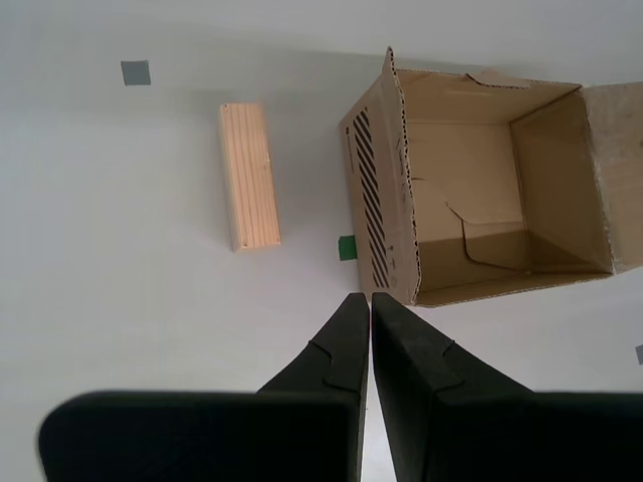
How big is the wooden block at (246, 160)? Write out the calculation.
True size: about 12.5 cm
Edge pixels: (240, 104), (257, 247)
Apparent size = sqrt((257 - 240)^2 + (247 - 104)^2) = 144 px
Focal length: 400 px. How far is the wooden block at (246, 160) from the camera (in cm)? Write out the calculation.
Distance from the camera = focal length * true size / apparent size = 400 * 12.5 / 144 = 34.7 cm
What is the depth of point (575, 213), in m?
0.420
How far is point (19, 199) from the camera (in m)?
0.333
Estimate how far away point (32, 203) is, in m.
0.336
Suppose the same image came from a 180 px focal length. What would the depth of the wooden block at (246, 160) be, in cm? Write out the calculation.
Distance from the camera = focal length * true size / apparent size = 180 * 12.5 / 144 = 15.6 cm
